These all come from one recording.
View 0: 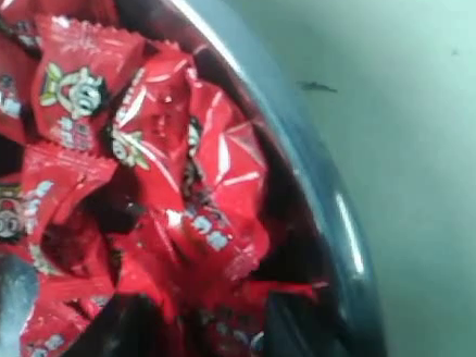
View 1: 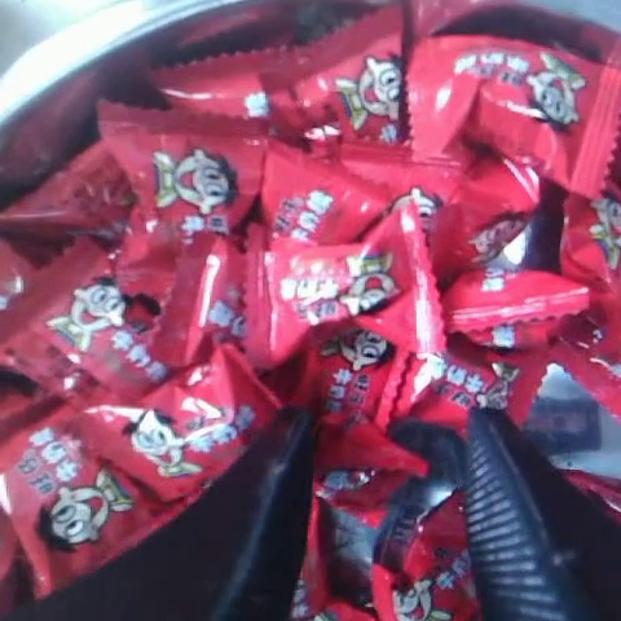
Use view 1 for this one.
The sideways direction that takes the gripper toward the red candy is right.
